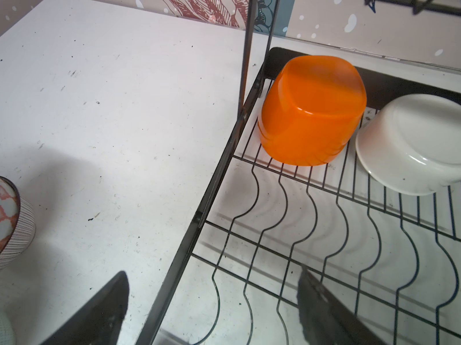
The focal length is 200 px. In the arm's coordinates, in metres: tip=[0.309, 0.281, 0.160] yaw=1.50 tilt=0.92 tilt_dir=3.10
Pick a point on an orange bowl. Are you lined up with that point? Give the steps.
Orange bowl: at (312, 110)
Where the gripper would land if it went straight down: (216, 275)
Gap right in the picture ≈ 0.098 m
Gap up in the picture ≈ 0.138 m
Picture right, in the arm's axes = (cos(yaw), sin(yaw)) = (cos(1.50), sin(1.50)) = (0.071, 0.997)
Picture up, in the arm's axes = (-sin(yaw), cos(yaw)) = (-0.997, 0.071)
Move = gap right × picture right + gap up × picture up = 0.098 × (0.071, 0.997) + 0.138 × (-0.997, 0.071) = (-0.131, 0.108) m
Target = tip + move = (0.309, 0.281) + (-0.131, 0.108) = (0.178, 0.389) m
Distance to move = √((-0.131)² + 0.108²) = 0.170 m
Lined up (within 0.02 m)? 0.170 ≥ 0.02, so no
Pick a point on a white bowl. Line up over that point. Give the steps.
White bowl: at (423, 143)
Where the gripper would land if it went straight down: (216, 275)
Gap right in the picture ≈ 0.217 m
Gap up in the picture ≈ 0.114 m
Picture right, in the arm's axes = (cos(yaw), sin(yaw)) = (cos(1.50), sin(1.50)) = (0.071, 0.997)
Picture up, in the arm's axes = (-sin(yaw), cos(yaw)) = (-0.997, 0.071)
Move = gap right × picture right + gap up × picture up = 0.217 × (0.071, 0.997) + 0.114 × (-0.997, 0.071) = (-0.098, 0.224) m
Target = tip + move = (0.309, 0.281) + (-0.098, 0.224) = (0.211, 0.505) m
Distance to move = √((-0.098)² + 0.224²) = 0.244 m
Already lined up (within 0.02 m)? 0.244 ≥ 0.02, so no
